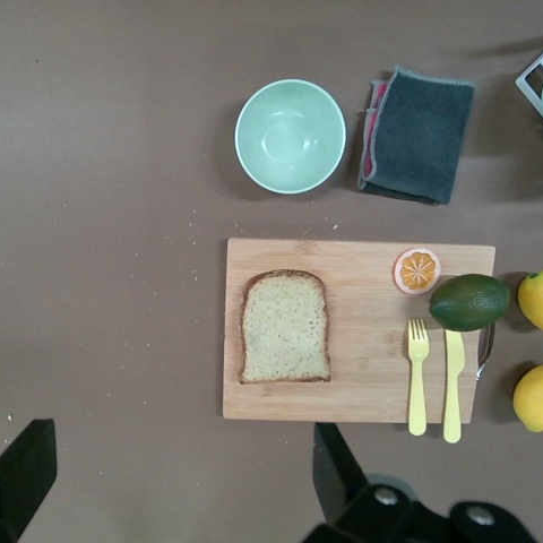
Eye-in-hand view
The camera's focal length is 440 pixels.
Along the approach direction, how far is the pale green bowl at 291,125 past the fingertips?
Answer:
14.3 in
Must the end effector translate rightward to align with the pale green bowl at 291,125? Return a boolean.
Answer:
true
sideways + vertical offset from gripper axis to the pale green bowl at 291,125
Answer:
right by 3.9 in, up by 7.5 in
